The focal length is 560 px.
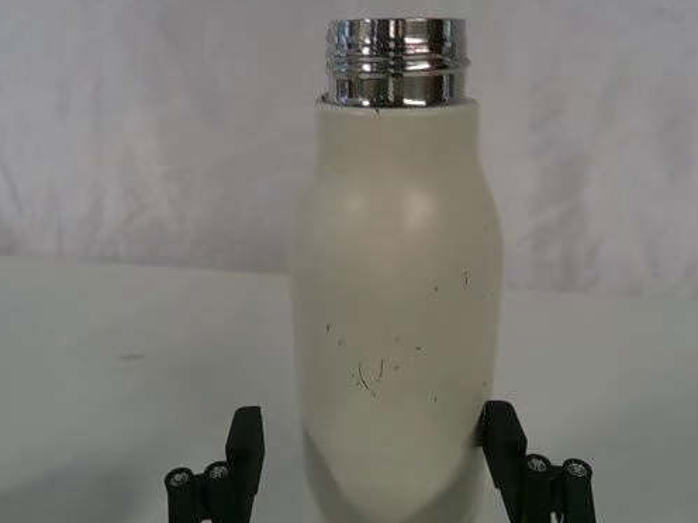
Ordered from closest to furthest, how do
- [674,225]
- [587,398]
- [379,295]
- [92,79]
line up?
[379,295], [587,398], [674,225], [92,79]

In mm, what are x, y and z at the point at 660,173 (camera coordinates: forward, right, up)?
(512, 293, 83)

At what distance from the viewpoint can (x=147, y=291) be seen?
0.515 m

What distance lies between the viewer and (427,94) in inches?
5.91

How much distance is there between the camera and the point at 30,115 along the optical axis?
23.63 inches

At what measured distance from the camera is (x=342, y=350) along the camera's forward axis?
0.159 metres

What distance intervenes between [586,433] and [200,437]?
22.9 centimetres

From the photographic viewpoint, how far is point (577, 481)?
0.476 feet

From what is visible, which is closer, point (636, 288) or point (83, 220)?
point (636, 288)

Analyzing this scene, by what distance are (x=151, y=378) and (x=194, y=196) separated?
0.865ft

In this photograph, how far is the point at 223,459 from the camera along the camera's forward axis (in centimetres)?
31.6

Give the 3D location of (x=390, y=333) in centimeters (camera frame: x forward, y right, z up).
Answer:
(16.0, 1.2, -2.1)

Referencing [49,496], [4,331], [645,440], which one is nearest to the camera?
[49,496]

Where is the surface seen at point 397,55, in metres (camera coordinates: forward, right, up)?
(0.142, 0.013, 0.054)

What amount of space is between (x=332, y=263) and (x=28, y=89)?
585 millimetres

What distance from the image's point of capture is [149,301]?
0.496 m

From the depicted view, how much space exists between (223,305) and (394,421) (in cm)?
35.0

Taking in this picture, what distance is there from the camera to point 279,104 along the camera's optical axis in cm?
54.5

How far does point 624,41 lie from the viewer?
1.565 ft

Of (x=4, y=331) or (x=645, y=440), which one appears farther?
(x=4, y=331)

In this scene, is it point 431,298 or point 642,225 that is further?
point 642,225

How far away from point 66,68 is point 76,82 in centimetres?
1.7

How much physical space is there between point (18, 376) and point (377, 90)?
0.368 meters
